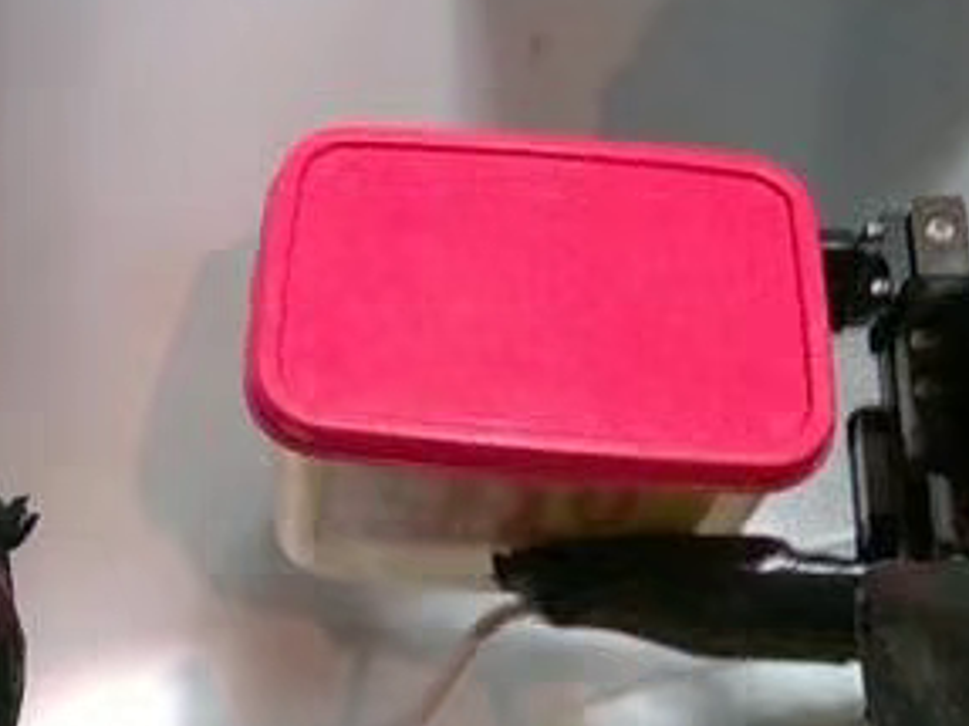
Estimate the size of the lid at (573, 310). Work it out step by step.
True size ~ 9.4 cm
Edges: (255, 289), (828, 327)
Size in the image = sqrt((828 - 255)**2 + (327 - 289)**2) = 574 px
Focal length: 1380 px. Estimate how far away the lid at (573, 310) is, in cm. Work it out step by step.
Distance from the camera = focal length * true size / size in the image = 1380 * 9.4 / 574 = 22.6 cm
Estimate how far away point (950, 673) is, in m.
0.087
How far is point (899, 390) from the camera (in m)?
0.248
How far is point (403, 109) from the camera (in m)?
0.296
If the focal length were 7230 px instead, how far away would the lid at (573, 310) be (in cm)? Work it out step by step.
Distance from the camera = focal length * true size / size in the image = 7230 * 9.4 / 574 = 118.4 cm
